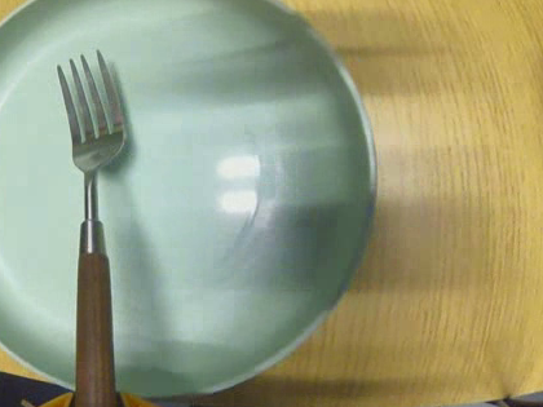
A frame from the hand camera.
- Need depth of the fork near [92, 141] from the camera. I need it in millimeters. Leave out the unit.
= 163
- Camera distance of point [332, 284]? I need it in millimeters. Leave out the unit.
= 157
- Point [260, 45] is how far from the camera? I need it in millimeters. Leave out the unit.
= 164
